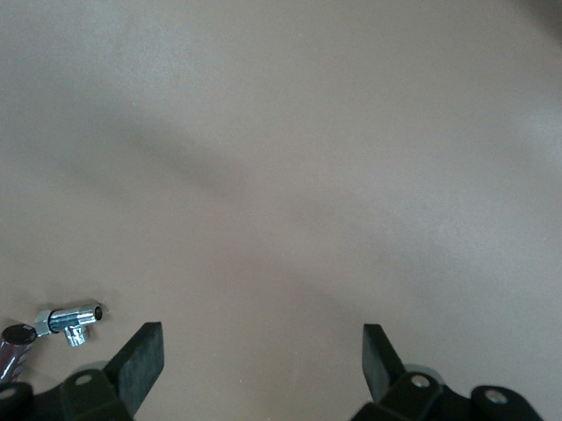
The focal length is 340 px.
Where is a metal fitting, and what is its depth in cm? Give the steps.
Location: (73, 320)
Edge pixels: (36, 331), (91, 324)
Span in the image = √((91 − 36)² + (331 − 324)²) = 55 px
Actual span ≈ 5.4 cm
Depth = focal length × actual span / span in the image = 340 × 5.4 / 55 = 33.4 cm
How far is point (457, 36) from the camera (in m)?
0.298
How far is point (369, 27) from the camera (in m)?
0.296
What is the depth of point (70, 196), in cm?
32.4
